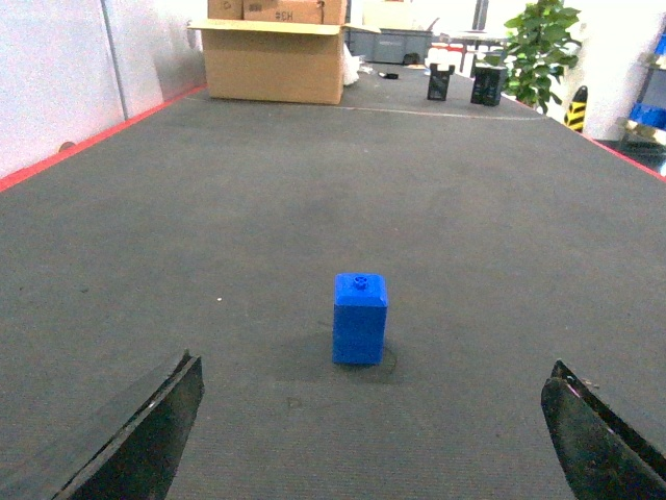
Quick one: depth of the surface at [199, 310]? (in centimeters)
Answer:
~44.0 cm
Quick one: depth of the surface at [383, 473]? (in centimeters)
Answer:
~29.6 cm
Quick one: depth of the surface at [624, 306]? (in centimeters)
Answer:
~48.3 cm
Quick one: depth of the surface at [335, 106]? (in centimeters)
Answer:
~144.1 cm
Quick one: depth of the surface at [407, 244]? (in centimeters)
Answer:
~59.3 cm
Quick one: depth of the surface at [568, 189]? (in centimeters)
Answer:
~83.1 cm
